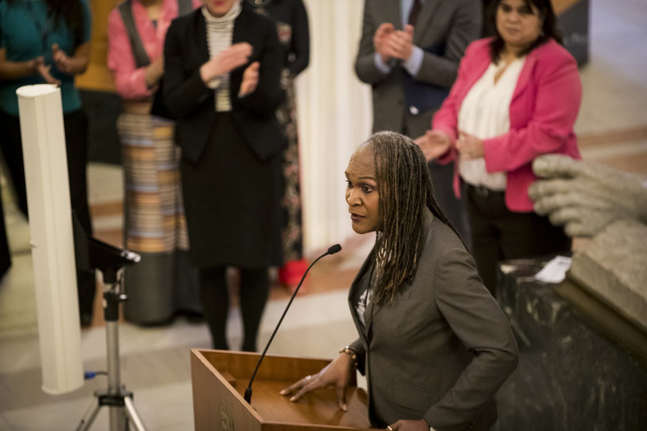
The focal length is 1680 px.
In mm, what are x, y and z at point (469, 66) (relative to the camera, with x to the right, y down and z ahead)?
(548, -559, 6336)

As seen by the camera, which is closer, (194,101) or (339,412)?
(339,412)

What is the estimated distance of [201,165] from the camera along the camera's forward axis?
6715 millimetres

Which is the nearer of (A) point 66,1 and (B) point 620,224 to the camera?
(B) point 620,224

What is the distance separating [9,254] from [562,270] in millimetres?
2632

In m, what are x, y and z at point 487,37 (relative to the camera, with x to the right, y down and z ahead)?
(0.66, -0.71, 6.76)

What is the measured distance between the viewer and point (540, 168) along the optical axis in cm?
586

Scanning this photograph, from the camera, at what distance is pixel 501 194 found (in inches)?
240

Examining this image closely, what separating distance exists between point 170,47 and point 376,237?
119 inches

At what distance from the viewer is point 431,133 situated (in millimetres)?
6223

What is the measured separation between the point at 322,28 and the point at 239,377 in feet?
19.5

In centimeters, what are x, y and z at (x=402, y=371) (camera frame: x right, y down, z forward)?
(17, 34, 365)

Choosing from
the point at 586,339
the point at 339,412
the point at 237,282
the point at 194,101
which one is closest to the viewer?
the point at 339,412

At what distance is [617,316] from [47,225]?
180 cm

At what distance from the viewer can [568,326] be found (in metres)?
5.36

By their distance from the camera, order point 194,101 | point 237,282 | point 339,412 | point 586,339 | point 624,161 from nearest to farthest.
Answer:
point 339,412 < point 586,339 < point 194,101 < point 237,282 < point 624,161

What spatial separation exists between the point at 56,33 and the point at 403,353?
3962mm

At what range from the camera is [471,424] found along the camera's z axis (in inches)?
142

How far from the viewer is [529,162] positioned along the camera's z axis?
6016 millimetres

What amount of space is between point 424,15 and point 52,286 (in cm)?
300

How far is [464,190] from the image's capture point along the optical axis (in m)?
8.27

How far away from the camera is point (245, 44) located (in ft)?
20.6
